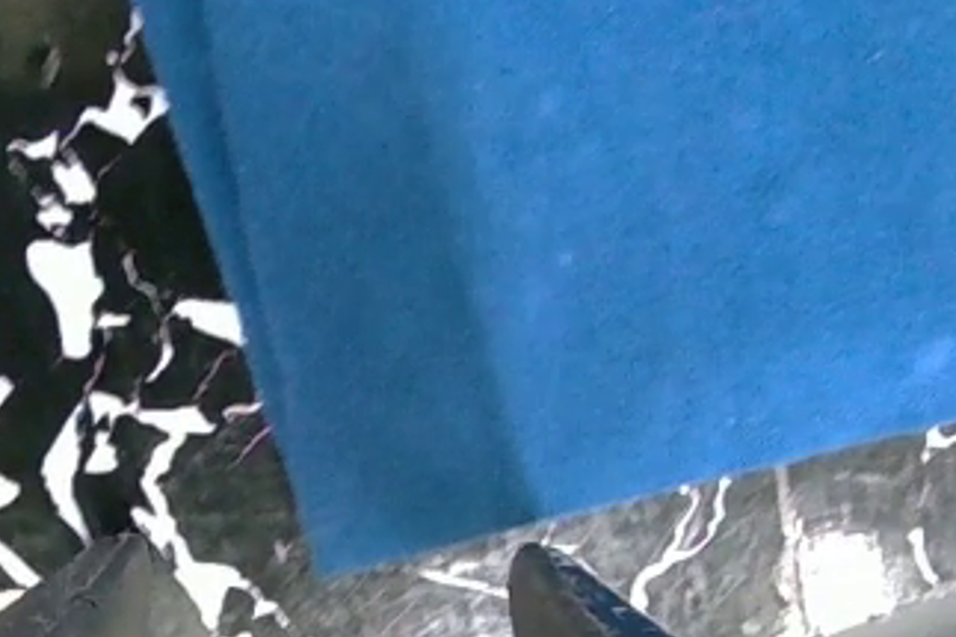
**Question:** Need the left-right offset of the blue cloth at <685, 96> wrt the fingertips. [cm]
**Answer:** My estimate is 4.3 cm right.

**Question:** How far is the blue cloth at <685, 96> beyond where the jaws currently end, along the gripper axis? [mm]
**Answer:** Something like 37 mm.

